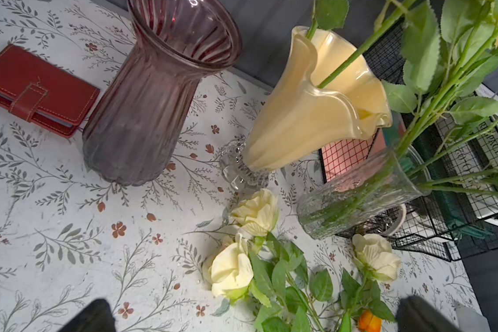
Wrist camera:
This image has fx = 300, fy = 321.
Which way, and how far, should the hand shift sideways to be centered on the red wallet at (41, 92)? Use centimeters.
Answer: It comes to 23.8 centimeters to the left.
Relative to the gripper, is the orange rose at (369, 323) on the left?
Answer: No
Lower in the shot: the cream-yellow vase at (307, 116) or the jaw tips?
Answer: In the shot, the jaw tips appear lower than the cream-yellow vase at (307, 116).
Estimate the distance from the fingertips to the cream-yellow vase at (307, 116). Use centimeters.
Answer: 24.7 centimeters away.
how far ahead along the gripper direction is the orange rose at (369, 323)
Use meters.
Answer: Roughly 0.215 meters.
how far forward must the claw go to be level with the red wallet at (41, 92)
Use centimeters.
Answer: Roughly 25.9 centimeters ahead of the tips.
